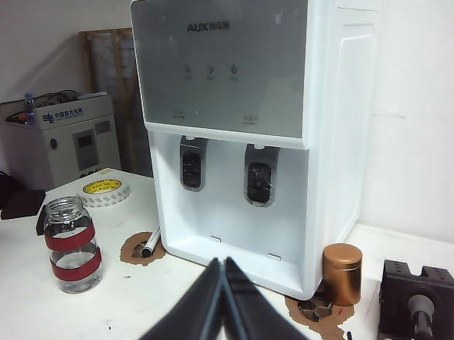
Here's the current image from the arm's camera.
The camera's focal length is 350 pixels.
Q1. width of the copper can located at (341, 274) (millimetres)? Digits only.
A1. 45

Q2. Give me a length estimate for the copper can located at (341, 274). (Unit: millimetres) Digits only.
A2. 77

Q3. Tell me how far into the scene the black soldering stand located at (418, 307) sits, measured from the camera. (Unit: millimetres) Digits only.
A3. 344

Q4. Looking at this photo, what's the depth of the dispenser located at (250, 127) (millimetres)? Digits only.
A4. 396

